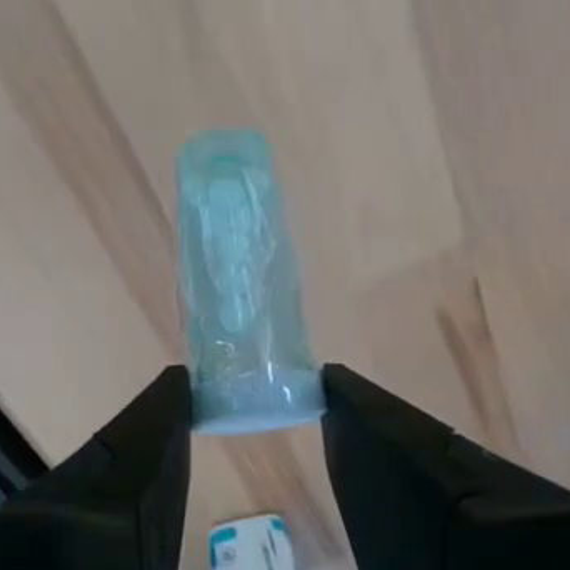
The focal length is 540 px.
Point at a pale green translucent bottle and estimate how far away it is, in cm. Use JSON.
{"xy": [254, 374], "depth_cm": 9.8}
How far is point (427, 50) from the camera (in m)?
0.164
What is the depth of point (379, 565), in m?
0.080
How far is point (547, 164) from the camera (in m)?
0.182
